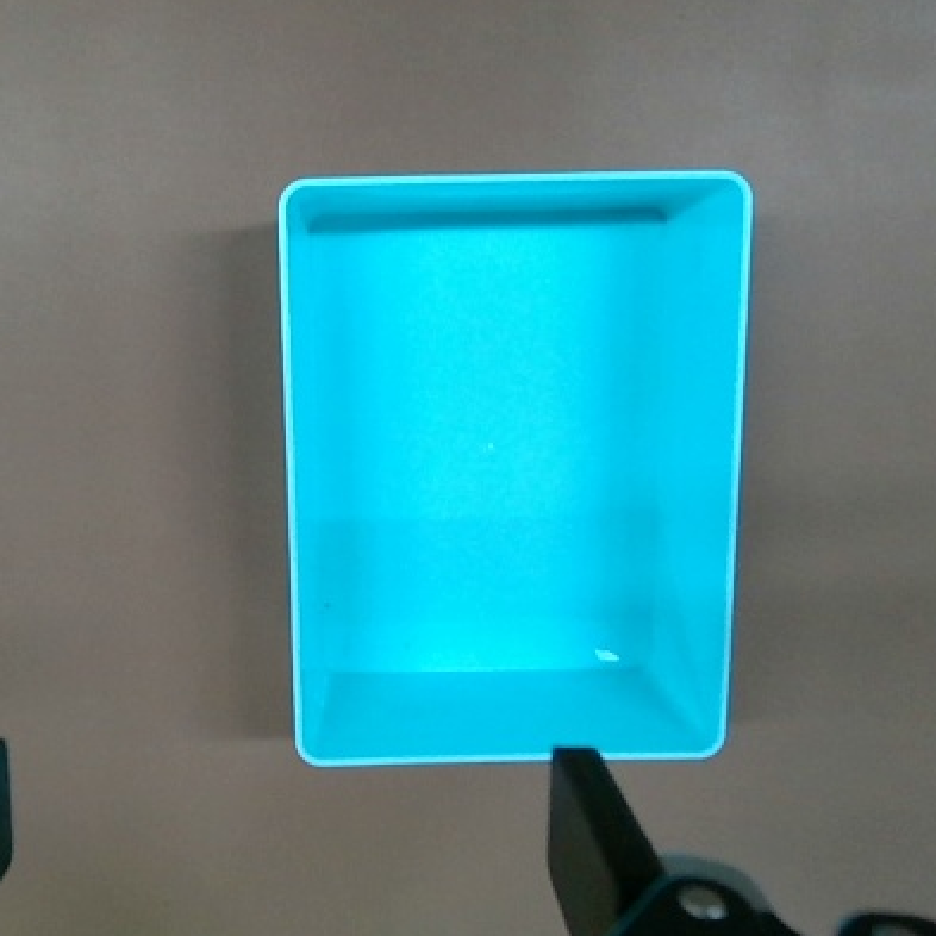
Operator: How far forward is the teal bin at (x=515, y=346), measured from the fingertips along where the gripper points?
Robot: About 41.3 cm along the axis.
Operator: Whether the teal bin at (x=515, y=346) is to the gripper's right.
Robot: yes
